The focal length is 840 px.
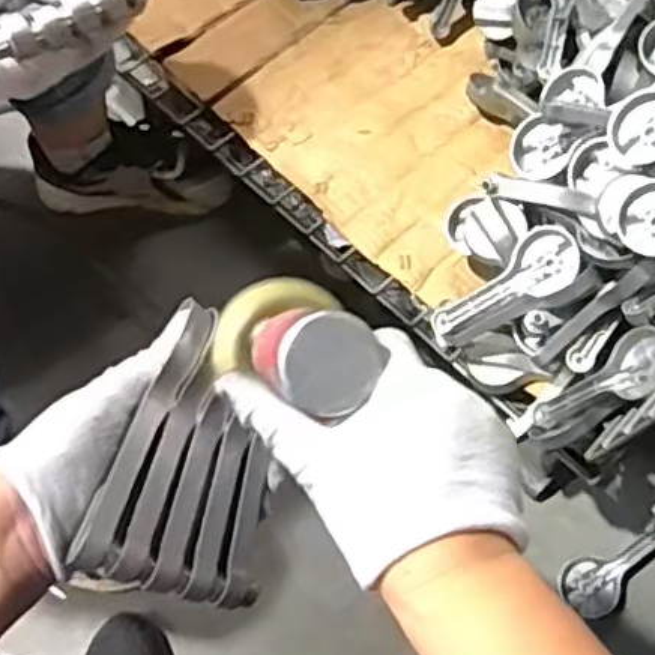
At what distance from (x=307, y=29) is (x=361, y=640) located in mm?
631

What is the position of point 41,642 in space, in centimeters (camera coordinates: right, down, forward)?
(-25.8, 29.2, 81.2)

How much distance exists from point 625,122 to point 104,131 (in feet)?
1.762

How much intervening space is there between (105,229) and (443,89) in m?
0.398

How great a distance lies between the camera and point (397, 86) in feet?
2.920

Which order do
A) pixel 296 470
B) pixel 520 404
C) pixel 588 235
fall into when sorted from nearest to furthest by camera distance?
pixel 296 470, pixel 588 235, pixel 520 404

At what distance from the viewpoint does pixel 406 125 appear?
0.870 meters

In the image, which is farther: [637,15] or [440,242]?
[440,242]

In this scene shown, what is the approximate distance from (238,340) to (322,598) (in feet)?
1.502

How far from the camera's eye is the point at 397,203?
82.7 centimetres

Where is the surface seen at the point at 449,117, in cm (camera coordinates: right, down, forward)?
(13.0, -21.6, 86.6)

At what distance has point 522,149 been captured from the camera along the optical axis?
71.7cm

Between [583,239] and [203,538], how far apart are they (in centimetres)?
40.0

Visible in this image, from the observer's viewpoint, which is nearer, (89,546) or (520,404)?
(89,546)

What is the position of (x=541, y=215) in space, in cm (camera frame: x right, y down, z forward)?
(18.2, -9.4, 69.3)

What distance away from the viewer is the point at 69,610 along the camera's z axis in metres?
0.827

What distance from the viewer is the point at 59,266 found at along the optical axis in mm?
939

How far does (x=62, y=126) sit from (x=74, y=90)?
69mm

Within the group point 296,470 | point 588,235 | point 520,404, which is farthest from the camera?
point 520,404

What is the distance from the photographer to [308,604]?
2.599 feet

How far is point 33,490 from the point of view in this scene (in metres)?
0.382

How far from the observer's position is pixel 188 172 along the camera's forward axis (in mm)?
966

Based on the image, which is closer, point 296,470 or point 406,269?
point 296,470
